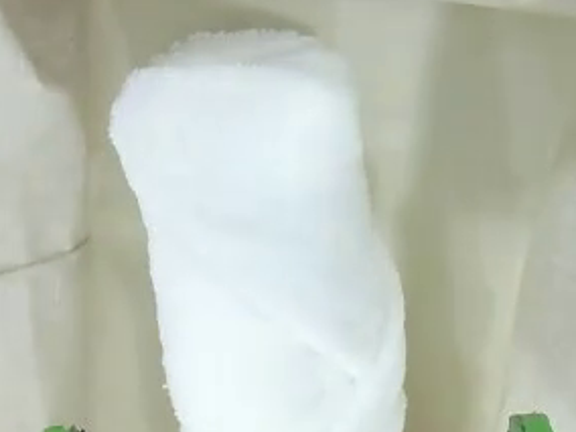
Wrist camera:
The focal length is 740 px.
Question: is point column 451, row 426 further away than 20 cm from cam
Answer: yes

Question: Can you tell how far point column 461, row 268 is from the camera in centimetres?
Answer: That's 27.6 cm.

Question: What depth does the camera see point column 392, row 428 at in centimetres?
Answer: Depth: 23.7 cm.

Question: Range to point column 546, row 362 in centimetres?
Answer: Roughly 23.0 cm from the viewpoint.

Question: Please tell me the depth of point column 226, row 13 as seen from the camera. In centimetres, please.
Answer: Looks like 26.3 cm.

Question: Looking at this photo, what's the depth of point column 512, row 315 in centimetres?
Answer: Around 27.6 cm.

